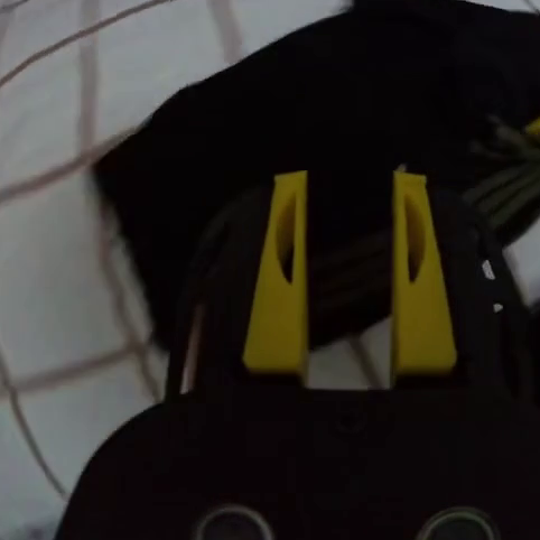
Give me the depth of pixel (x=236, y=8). approximately 31.5 centimetres
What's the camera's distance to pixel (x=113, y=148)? approximately 29.4 centimetres
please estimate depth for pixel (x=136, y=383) approximately 29.3 centimetres
